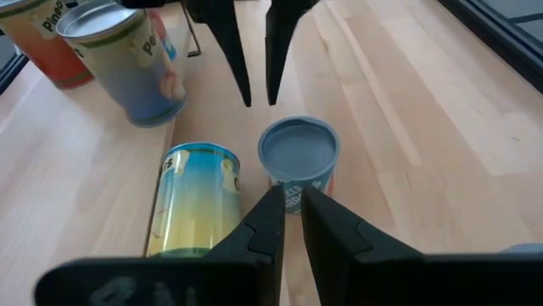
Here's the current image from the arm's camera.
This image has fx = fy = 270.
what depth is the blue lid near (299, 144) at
Estimated at 22.8 centimeters.
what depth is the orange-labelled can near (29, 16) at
Estimated at 27.3 centimeters.
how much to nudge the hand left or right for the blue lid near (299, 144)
1.2 centimeters right to line up with the blue lid near (299, 144).
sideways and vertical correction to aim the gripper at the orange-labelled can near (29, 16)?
Correction is 25.5 centimeters left and 8.8 centimeters up.
